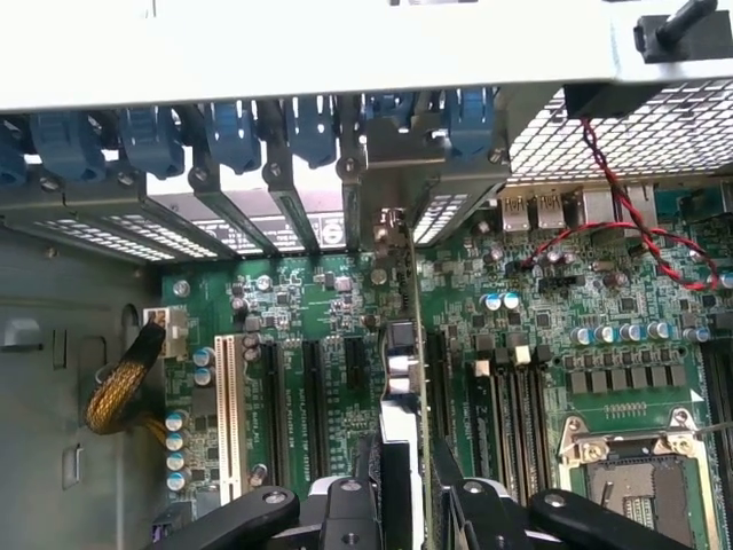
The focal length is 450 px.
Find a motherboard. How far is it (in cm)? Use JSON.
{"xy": [540, 309], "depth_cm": 23.1}
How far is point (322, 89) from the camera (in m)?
0.084
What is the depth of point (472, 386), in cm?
22.5
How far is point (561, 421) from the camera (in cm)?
22.5
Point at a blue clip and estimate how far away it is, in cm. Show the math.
Location: (235, 126)
Edge pixels: (208, 141), (256, 133)
Size in the image = √((256 - 208)² + (141 - 133)²) = 49 px
Real size ≈ 1.2 cm
Distance from the camera = focal length · real size / size in the image = 450 · 1.2 / 49 = 11.0 cm
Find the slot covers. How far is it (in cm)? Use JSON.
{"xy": [286, 199], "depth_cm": 13.5}
